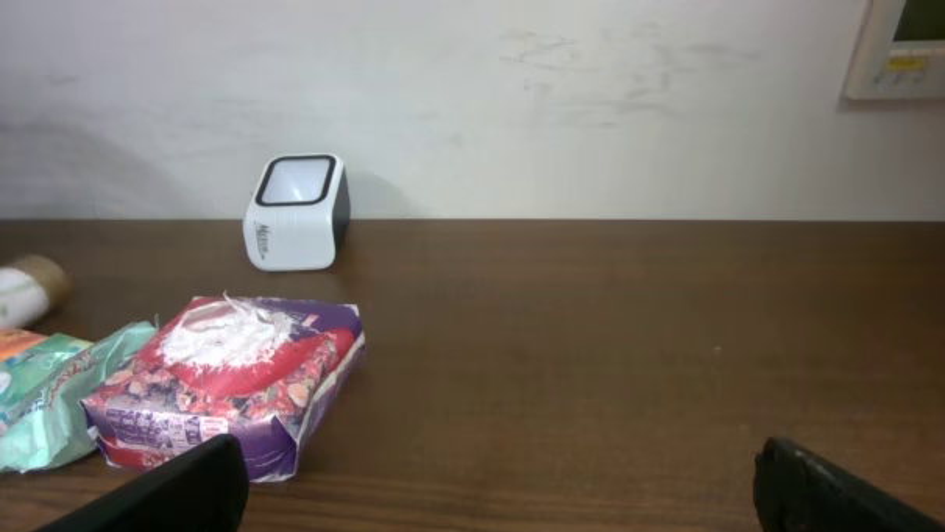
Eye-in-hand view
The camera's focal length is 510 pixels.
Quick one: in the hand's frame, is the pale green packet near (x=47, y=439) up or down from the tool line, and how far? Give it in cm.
Down by 12.8 centimetres
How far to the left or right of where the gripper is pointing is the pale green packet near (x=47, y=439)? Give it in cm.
Left by 25.3 centimetres
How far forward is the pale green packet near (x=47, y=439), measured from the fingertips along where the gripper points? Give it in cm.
Around 14.6 centimetres
